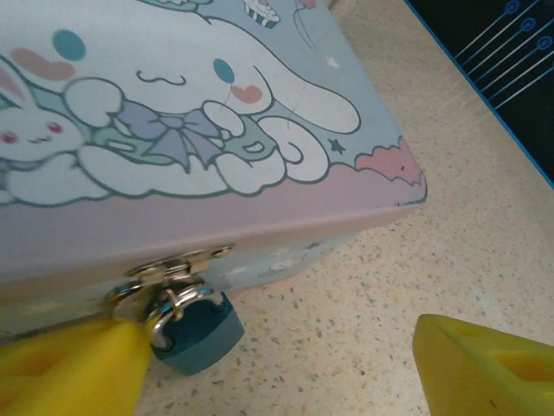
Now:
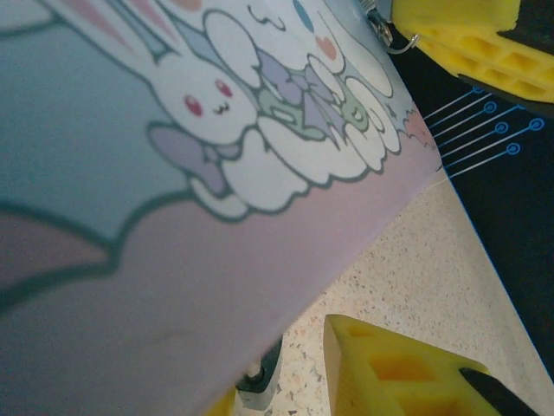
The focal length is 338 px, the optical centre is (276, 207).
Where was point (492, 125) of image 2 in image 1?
[532, 43]
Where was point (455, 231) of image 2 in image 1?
[495, 157]
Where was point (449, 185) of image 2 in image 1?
[490, 115]
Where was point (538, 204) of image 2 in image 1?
out of view
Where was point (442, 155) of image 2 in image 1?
[483, 88]
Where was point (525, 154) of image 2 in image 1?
out of view
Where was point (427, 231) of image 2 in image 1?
[452, 156]
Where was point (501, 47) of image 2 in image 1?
out of view
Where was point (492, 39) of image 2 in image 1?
out of view
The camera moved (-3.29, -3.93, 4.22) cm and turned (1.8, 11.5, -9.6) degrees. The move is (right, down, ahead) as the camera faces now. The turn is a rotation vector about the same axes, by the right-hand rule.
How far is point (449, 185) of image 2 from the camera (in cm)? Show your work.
Same point in image 1: (490, 115)
Lens distortion: small
Without the rotation = (490, 115) rotated by (-1.8, -11.5, 9.6) degrees = (414, 162)
Parallax in x = 414 − 449 = -35 px
Pixels from centre = 414 − 276 = 138 px
Depth = (focal length × move right − pixels from centre × move ahead) ÷ parallax = (338 × (-3.29) − 138 × 4.22) ÷ (-35) = (-1112.02 − 582.36) ÷ (-35) = -1694.38 ÷ (-35) = 48.4 cm
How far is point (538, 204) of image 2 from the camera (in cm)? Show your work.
Same point in image 1: out of view, so can't triangulate
Depth by eye ≈ 49.4 cm
